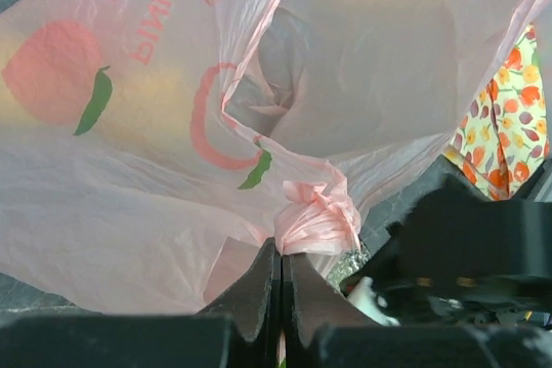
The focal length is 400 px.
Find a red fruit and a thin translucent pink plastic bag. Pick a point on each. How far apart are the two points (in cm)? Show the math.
Red fruit: pixel (50, 73), depth ≈ 26.9 cm
Thin translucent pink plastic bag: pixel (175, 73), depth ≈ 26.2 cm
Gap in the image plane ≈ 8.7 cm
Depth gap = 26.9 − 26.2 = 0.7 cm
Straight-line distance = √(gap in the image plane² + depth gap²) = √(8.7² + 0.7²) = 8.7 cm
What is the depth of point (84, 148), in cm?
28.3
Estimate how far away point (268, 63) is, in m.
0.455
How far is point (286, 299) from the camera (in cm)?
9.0
